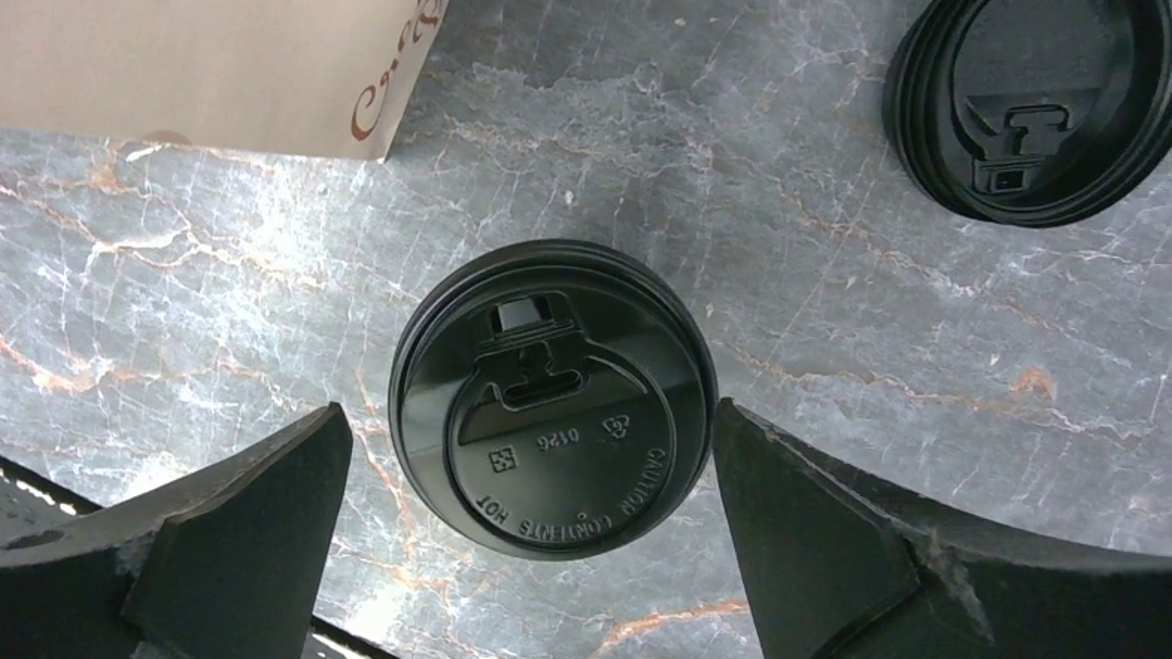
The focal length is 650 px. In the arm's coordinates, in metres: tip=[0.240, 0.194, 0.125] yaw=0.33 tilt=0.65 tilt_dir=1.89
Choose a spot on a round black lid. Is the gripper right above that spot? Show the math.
Round black lid: pixel (555, 373)
Going straight down, the gripper lands at: (530, 402)
Gap right in the image ≈ 0.006 m
Gap up in the image ≈ 0.008 m
Image right, in the arm's axes = (cos(yaw), sin(yaw)) = (cos(0.33), sin(0.33)) = (0.946, 0.324)
Image up, in the arm's axes = (-sin(yaw), cos(yaw)) = (-0.324, 0.946)
Move = gap right · image right + gap up · image up = 0.006 · (0.946, 0.324) + 0.008 · (-0.324, 0.946) = (0.003, 0.010) m
Target = tip + move = (0.240, 0.194) + (0.003, 0.010) = (0.243, 0.204) m
Distance to move = √(0.003² + 0.010²) = 0.010 m
Lined up (within 0.02 m)? 0.010 < 0.02, so yes
